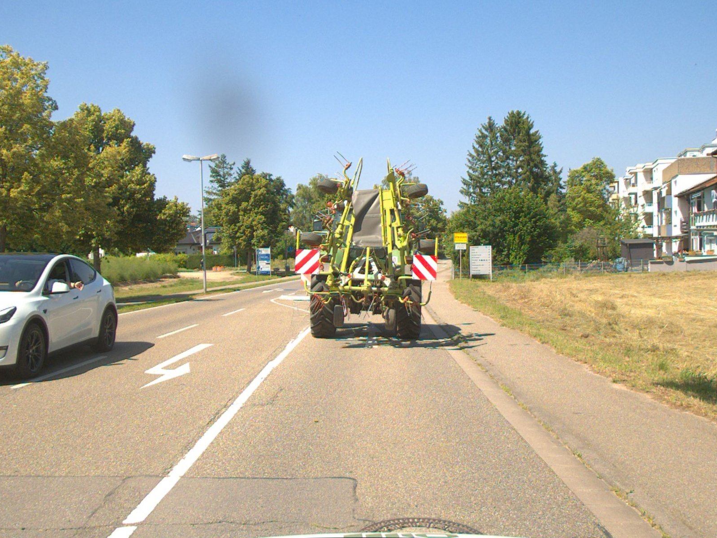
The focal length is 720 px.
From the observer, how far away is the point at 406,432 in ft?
21.8

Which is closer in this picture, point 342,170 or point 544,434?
point 544,434

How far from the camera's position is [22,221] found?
25.7m

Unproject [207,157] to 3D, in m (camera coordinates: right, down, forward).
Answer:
(-7.21, -5.08, 34.64)

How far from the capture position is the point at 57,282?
38.2 ft

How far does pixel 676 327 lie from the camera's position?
19554mm

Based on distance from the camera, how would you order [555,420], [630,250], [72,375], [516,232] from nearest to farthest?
[555,420] → [72,375] → [630,250] → [516,232]

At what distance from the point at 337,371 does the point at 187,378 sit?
7.03 ft

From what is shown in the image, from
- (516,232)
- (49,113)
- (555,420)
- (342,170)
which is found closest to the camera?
(555,420)

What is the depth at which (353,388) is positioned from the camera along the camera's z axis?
9.12m

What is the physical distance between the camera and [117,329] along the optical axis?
1293cm

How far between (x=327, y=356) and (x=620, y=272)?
4056cm

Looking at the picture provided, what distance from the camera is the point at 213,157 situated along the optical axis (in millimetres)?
34792

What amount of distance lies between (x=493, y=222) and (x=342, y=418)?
47.3 meters

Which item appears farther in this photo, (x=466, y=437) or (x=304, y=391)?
(x=304, y=391)

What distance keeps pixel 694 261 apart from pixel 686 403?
147 feet

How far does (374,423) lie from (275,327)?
34.8 ft

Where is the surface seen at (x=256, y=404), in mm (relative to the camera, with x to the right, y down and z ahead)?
(-1136, 1434, 8086)

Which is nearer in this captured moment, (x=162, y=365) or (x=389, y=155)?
(x=162, y=365)

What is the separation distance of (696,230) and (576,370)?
52.2m

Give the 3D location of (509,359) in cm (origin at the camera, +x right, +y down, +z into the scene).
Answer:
(240, 138, 1149)

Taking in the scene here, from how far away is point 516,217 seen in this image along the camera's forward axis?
53.7 meters

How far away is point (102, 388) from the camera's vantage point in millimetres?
9057
